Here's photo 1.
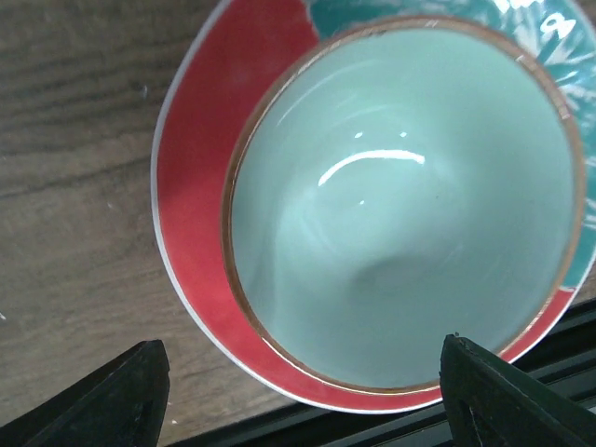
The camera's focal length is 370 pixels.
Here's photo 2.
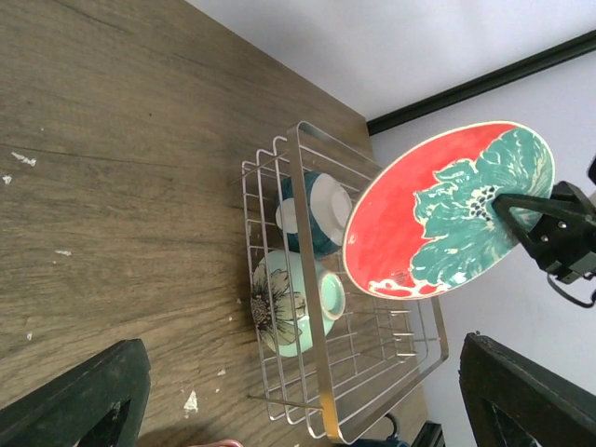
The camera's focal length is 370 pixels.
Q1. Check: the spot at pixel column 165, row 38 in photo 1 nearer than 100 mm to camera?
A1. No.

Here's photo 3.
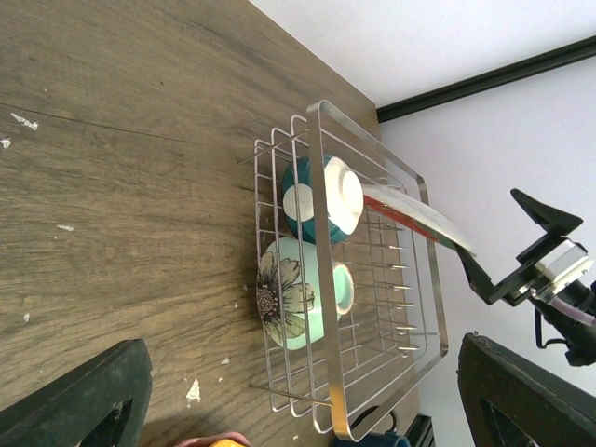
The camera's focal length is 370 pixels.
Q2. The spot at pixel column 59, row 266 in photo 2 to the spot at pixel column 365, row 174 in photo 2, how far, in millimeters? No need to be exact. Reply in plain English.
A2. The distance from the spot at pixel column 59, row 266 in photo 2 to the spot at pixel column 365, row 174 in photo 2 is 646 mm.

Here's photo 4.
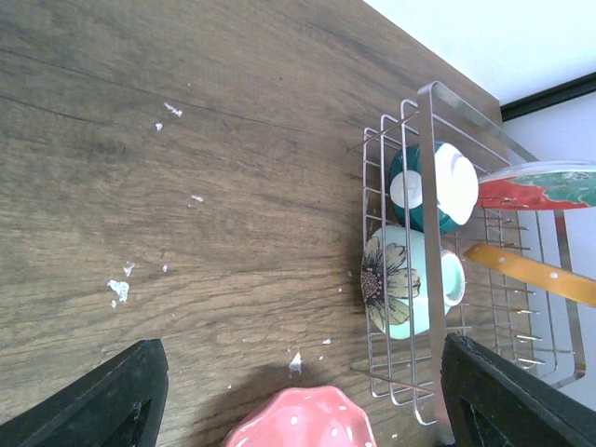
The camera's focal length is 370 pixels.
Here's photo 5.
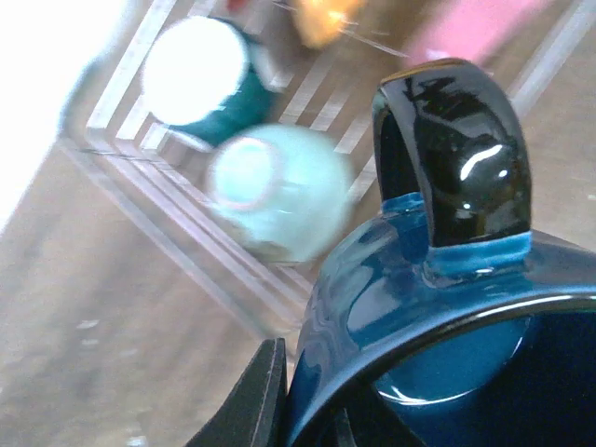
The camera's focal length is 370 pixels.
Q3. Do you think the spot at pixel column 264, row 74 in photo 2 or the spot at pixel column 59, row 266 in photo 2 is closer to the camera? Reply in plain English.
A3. Of the two, the spot at pixel column 264, row 74 in photo 2 and the spot at pixel column 59, row 266 in photo 2, the one nearest the camera is the spot at pixel column 59, row 266 in photo 2.

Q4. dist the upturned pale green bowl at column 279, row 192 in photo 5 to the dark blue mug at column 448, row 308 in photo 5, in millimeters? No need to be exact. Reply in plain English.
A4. Between the upturned pale green bowl at column 279, row 192 in photo 5 and the dark blue mug at column 448, row 308 in photo 5, the distance is 186 mm.

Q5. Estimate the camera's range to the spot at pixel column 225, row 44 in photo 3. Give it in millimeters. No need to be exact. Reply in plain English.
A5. From where the picture was taken, the spot at pixel column 225, row 44 in photo 3 is about 418 mm away.

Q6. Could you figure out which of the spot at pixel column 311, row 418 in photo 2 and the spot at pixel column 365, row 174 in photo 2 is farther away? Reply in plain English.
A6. For the spot at pixel column 311, row 418 in photo 2 versus the spot at pixel column 365, row 174 in photo 2, the deeper object is the spot at pixel column 365, row 174 in photo 2.

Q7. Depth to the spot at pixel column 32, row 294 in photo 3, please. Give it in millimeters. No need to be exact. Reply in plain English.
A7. From where the picture was taken, the spot at pixel column 32, row 294 in photo 3 is about 218 mm away.

